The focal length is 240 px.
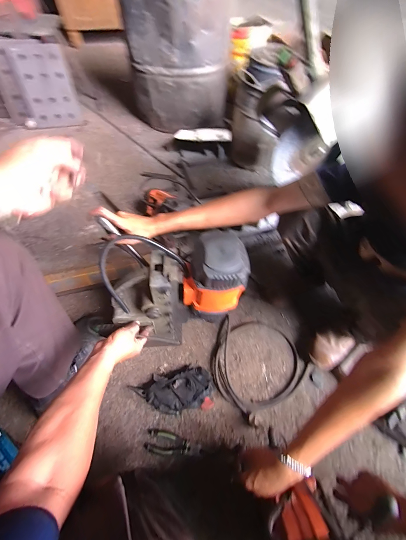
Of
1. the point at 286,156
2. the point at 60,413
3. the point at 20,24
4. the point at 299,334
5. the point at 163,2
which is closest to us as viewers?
the point at 60,413

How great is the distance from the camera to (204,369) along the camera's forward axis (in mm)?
772

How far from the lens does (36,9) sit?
4.864 ft

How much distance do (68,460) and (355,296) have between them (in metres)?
0.74

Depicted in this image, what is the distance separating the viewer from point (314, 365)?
0.79 meters

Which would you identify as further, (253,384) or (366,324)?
(253,384)

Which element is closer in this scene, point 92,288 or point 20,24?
point 92,288

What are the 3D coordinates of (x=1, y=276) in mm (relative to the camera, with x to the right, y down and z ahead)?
(-335, 11, 403)

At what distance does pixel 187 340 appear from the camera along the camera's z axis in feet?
2.70

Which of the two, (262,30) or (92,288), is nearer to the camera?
(92,288)

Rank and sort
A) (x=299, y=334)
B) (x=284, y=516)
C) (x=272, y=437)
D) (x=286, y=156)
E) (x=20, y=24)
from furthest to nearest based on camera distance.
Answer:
(x=20, y=24) > (x=299, y=334) > (x=286, y=156) > (x=272, y=437) > (x=284, y=516)

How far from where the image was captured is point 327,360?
0.76 m

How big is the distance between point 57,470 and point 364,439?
31.75 inches

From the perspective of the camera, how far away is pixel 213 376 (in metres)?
0.75

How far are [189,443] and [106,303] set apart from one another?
0.50 m

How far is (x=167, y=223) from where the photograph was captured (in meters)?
0.59

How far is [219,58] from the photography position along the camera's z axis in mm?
1196

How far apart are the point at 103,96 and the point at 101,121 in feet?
0.86

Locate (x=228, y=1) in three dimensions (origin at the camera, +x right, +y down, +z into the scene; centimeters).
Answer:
(10.7, -113.5, 102.3)

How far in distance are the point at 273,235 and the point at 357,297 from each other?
415 mm

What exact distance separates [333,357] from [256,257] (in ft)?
1.42

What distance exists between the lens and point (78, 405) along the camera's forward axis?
392 millimetres

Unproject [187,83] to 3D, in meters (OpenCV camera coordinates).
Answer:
(-0.079, -0.933, 1.213)
